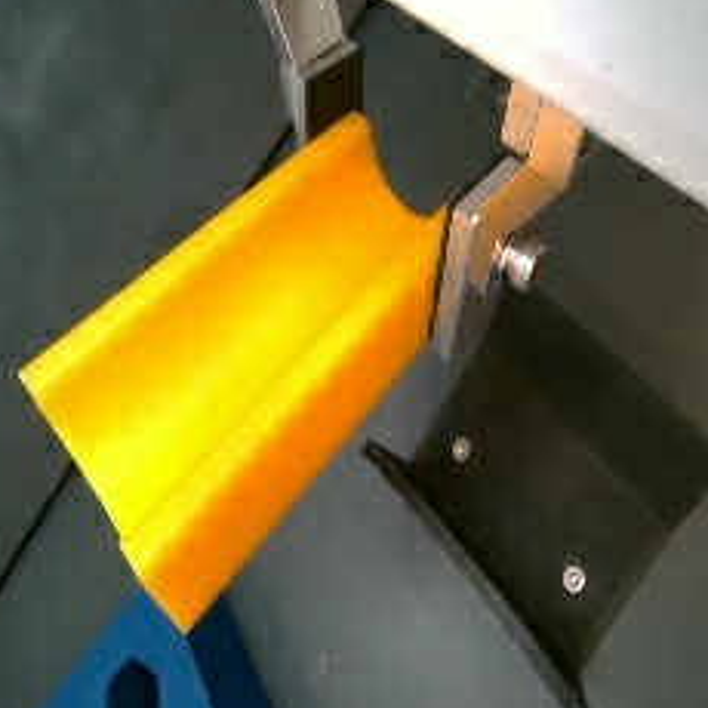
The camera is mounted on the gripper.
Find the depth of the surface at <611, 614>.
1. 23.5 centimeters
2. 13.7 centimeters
1.
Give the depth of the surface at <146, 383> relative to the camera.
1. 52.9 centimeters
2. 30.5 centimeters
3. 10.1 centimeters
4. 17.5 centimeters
3.
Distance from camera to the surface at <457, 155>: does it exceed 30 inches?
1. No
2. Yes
1.
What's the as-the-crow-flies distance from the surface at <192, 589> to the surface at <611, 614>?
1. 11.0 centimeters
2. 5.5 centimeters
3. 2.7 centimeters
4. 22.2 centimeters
4.
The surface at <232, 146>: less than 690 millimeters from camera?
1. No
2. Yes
2.
